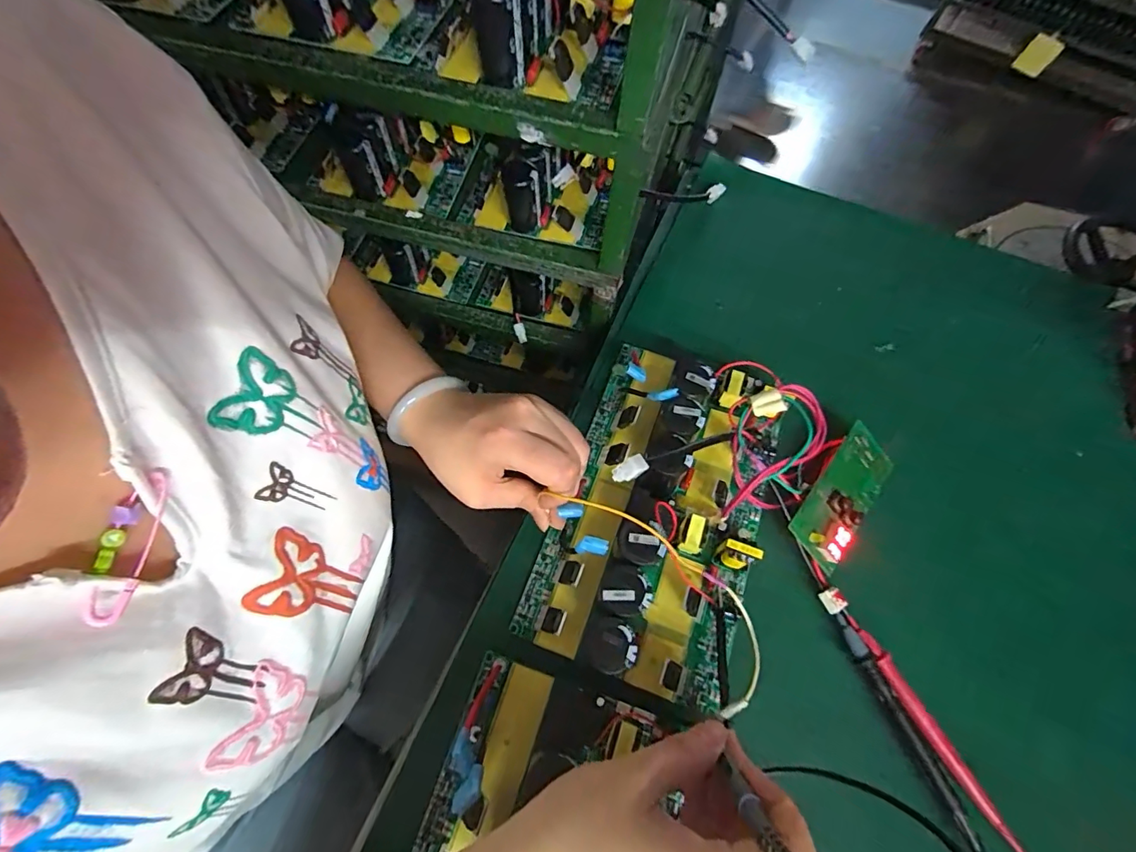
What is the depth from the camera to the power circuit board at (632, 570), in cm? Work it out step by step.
Edges: (742, 371), (620, 700)
True size across the line of sight ≈ 24.3 cm
Size in the image = √((742 − 620)² + (700 − 371)²) = 351 px
Focal length ≈ 480 px
Distance = focal length × true size / size in the image = 480 × 24.3 / 351 = 33.2 cm
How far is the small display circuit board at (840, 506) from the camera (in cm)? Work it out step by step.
Edges: (878, 443), (808, 553)
True size across the line of sight ≈ 9.2 cm
Size in the image = √((878 − 808)² + (553 − 443)²) = 130 px
Distance = focal length × true size / size in the image = 480 × 9.2 / 130 = 34.0 cm
